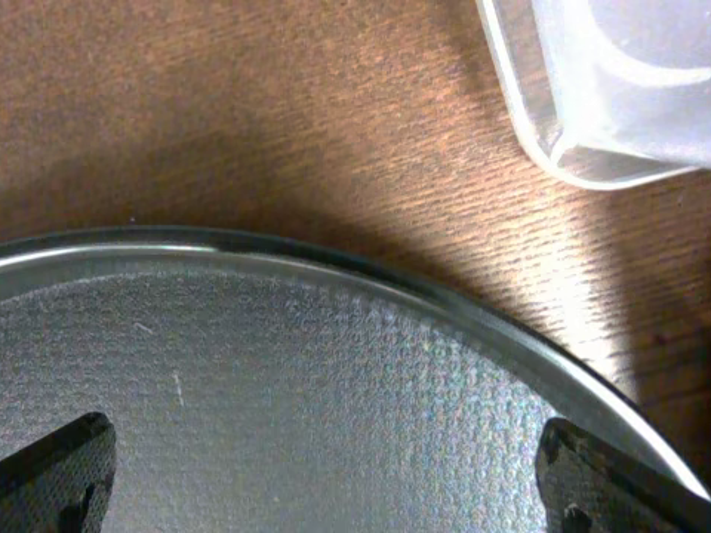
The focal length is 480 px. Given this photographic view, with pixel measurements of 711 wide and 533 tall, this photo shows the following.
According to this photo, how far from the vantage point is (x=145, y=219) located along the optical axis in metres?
0.137

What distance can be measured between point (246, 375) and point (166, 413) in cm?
3.0

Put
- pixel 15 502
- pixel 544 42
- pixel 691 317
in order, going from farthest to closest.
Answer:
pixel 691 317 → pixel 544 42 → pixel 15 502

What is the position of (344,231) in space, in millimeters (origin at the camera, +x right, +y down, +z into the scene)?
(-3, -10, 137)

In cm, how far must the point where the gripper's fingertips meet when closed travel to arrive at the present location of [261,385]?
5.5

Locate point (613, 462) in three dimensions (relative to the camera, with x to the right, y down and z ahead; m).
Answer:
(0.039, 0.030, 0.076)

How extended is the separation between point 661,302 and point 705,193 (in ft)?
0.104

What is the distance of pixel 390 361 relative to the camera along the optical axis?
5.62 inches

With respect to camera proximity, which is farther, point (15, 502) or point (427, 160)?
point (427, 160)

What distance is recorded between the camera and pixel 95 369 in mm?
144

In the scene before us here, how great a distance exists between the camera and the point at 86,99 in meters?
0.128

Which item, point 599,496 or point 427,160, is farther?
point 427,160

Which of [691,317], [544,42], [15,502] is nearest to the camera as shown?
[15,502]

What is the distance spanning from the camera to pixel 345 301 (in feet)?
0.451

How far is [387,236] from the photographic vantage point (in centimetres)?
13.7

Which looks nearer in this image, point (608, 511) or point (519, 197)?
point (608, 511)

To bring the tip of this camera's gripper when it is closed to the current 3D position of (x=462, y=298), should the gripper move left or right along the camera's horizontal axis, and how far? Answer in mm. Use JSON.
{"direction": "right", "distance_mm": 33}

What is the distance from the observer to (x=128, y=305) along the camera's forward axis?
0.139 m

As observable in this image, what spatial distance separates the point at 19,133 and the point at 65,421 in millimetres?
90

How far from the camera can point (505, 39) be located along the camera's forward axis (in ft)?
0.389

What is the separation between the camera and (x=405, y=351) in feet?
0.465

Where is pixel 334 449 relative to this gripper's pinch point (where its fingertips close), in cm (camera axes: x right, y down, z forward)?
(0.0, 2.3, 5.6)

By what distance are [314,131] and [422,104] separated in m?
0.030

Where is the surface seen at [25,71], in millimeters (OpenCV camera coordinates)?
(-92, -54, 126)

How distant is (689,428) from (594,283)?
0.184 ft

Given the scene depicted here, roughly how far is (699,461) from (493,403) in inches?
2.67

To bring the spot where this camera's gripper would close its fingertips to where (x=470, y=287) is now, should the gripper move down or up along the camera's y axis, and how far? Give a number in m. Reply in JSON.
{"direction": "up", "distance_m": 0.028}
